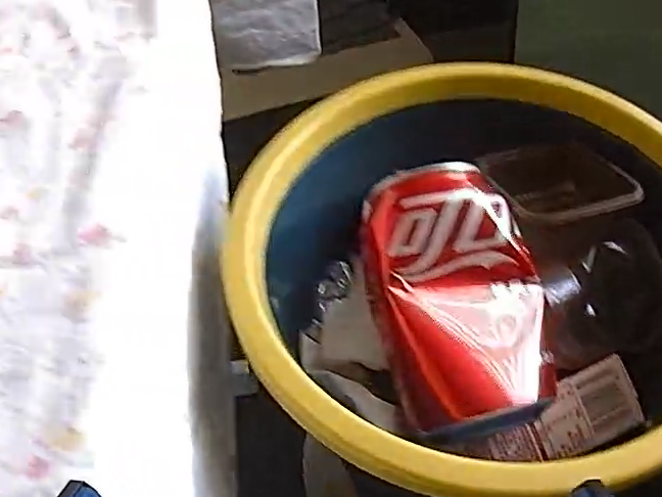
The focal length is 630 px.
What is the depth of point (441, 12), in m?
1.16
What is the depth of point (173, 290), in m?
0.22
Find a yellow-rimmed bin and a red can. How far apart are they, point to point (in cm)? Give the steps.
Yellow-rimmed bin: at (661, 440), depth ~ 19.0 cm
Red can: at (458, 294), depth ~ 25.1 cm
Gap in the image plane ~ 7.9 cm
Depth gap = 25.1 - 19.0 = 6.1 cm
Distance = sqrt(gap in the image plane**2 + depth gap**2) = sqrt(7.9**2 + 6.1**2) = 10.0 cm
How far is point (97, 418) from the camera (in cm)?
16.8
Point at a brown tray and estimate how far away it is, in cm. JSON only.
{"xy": [565, 181], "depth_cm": 29.2}
